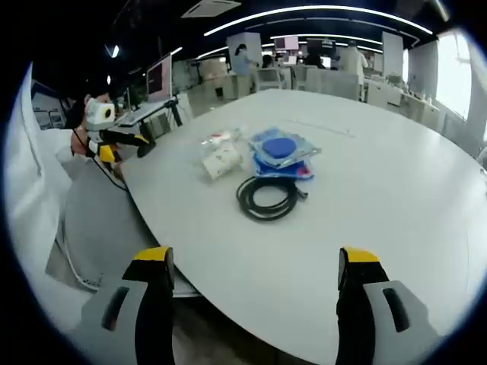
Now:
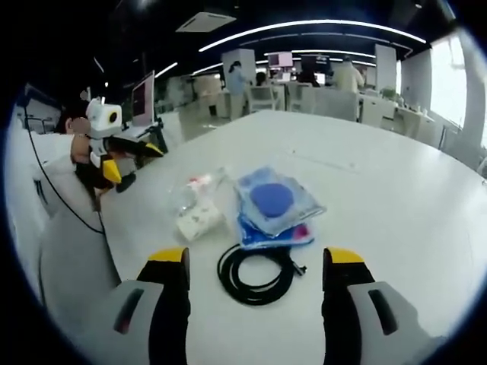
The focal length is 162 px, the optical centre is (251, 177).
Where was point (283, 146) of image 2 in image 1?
[288, 115]
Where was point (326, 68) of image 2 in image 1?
[331, 52]
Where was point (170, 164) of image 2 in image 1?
[187, 132]
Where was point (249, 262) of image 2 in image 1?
[262, 190]
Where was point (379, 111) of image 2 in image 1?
[384, 96]
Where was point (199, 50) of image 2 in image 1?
[204, 34]
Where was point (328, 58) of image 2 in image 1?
[334, 43]
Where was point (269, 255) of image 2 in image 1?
[278, 185]
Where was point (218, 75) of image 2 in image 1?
[223, 58]
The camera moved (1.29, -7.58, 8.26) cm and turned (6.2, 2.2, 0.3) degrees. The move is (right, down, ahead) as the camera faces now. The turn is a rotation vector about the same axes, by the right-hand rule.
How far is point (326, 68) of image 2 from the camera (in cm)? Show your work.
Same point in image 1: (331, 52)
Lens distortion: too large to triangulate
Depth ≈ 244.5 cm
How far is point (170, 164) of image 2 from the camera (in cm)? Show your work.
Same point in image 1: (187, 132)
Lens distortion: too large to triangulate
Depth ≈ 56.7 cm
